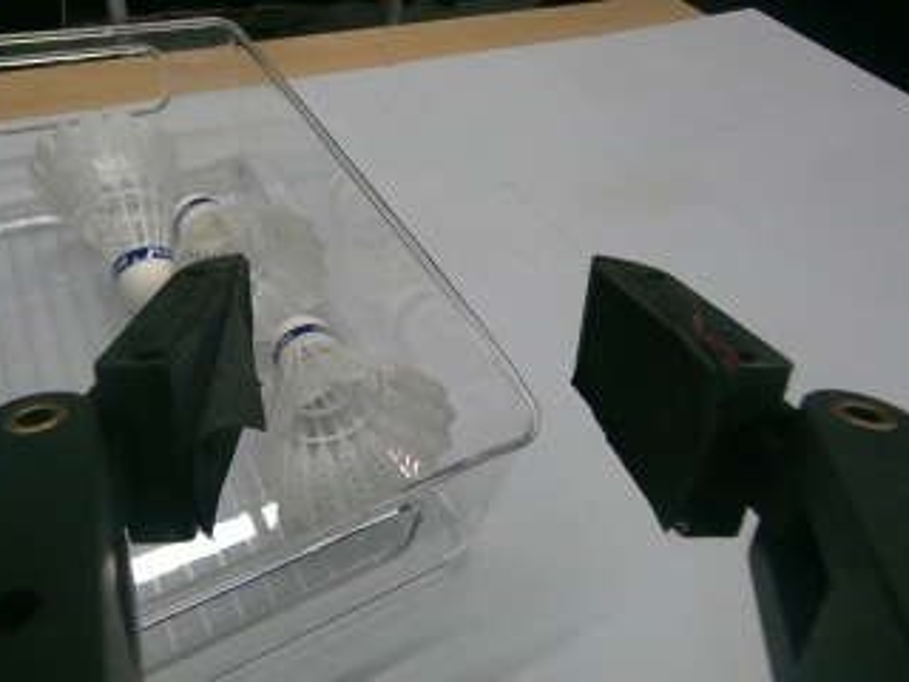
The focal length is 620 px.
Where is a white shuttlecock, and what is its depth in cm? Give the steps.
Position in the image: (103, 169)
Edge pixels: (68, 125), (173, 252)
Size in the image = √((173 - 68)² + (252 - 125)²) = 165 px
Actual size ≈ 6.5 cm
Distance from the camera = focal length · actual size / size in the image = 620 · 6.5 / 165 = 24.4 cm
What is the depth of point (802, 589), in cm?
6.6
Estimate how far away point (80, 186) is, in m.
0.25
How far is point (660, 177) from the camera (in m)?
0.39
